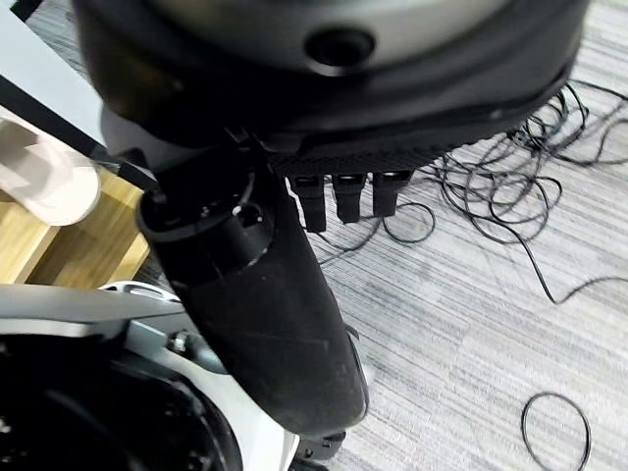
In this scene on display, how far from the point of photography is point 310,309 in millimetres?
81

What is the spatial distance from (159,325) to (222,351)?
0.329 ft

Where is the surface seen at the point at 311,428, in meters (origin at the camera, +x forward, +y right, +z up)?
(0.101, 0.000, -0.062)

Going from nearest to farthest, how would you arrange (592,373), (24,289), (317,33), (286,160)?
(317,33)
(286,160)
(24,289)
(592,373)

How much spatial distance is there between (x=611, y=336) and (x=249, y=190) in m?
0.69

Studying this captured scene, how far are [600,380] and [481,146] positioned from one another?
1.491 feet

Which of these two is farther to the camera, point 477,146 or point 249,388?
point 477,146

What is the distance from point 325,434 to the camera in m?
0.11

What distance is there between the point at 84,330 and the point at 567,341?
0.66 m

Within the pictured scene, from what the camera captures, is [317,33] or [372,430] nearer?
[317,33]

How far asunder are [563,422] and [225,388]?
590 mm

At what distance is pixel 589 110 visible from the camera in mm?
593

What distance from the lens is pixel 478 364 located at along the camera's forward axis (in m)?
0.51

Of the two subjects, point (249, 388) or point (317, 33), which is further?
point (249, 388)

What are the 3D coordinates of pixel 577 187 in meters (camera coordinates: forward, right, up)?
(0.559, 0.502, 0.107)

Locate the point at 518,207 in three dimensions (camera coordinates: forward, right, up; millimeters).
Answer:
(564, 392, 70)

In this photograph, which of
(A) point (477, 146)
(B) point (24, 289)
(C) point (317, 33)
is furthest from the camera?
(A) point (477, 146)

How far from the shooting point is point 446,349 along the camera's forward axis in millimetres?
527

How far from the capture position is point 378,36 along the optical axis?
0.04 metres

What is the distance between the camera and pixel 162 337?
15.5 centimetres

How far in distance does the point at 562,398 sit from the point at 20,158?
0.86m

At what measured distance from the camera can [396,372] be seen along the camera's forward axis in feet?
1.74

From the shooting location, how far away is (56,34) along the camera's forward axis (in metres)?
0.84
